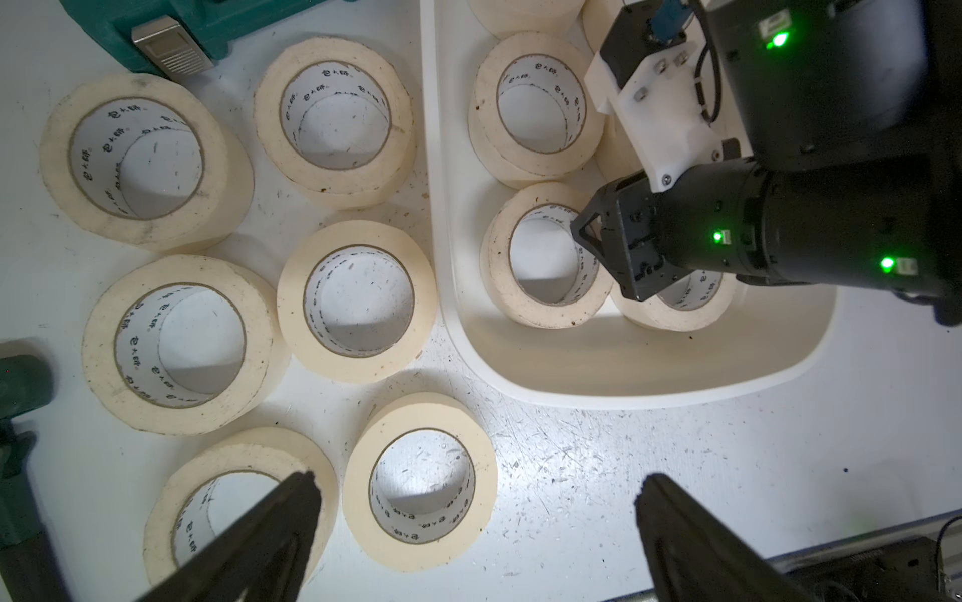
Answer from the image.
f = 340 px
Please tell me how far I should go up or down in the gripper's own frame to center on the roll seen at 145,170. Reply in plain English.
Shift 0.054 m up.
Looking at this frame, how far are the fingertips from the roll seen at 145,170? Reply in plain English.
0.343 m in a straight line.
